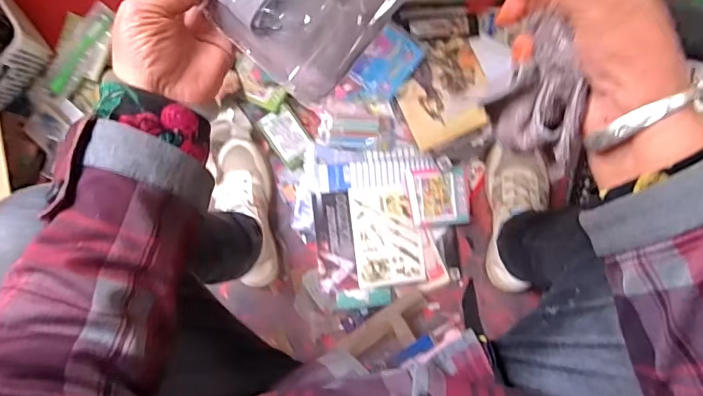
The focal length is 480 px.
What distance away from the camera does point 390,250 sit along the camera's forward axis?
30.53 inches

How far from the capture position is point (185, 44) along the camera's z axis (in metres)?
0.329

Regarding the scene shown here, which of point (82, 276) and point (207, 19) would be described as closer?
point (82, 276)

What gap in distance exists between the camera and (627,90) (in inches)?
9.92

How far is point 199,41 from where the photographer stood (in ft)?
1.110

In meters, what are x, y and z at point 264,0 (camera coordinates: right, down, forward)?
(-0.057, -0.130, 0.314)

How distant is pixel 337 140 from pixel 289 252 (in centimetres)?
20.6

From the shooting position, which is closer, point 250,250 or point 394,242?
point 250,250

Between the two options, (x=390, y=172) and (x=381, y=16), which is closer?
(x=381, y=16)

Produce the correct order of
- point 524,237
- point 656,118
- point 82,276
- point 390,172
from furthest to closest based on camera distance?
point 390,172 > point 524,237 > point 82,276 > point 656,118

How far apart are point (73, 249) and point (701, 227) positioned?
343 millimetres

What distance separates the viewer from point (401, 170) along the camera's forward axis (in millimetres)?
773

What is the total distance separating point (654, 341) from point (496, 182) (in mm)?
475

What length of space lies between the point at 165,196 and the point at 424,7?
0.607 meters

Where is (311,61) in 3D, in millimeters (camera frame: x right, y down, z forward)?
(-27, -92, 319)

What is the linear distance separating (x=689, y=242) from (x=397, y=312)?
0.548m

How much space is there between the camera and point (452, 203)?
0.773 metres

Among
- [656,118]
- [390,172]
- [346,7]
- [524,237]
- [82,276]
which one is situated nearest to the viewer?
[656,118]

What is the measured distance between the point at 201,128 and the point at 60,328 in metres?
0.147

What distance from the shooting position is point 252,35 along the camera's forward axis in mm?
326

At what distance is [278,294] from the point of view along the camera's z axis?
800mm

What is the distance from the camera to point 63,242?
27.9cm

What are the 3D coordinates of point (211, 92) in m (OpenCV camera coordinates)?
(-0.097, -0.073, 0.331)
